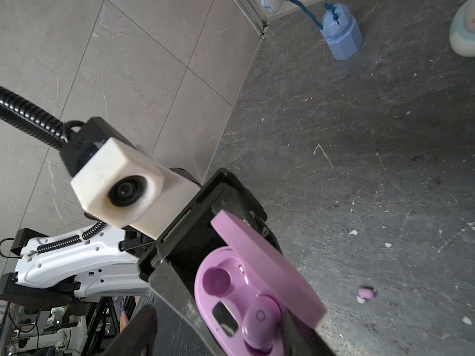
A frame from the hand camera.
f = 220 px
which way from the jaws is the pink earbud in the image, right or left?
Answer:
right
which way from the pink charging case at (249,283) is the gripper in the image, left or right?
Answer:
left
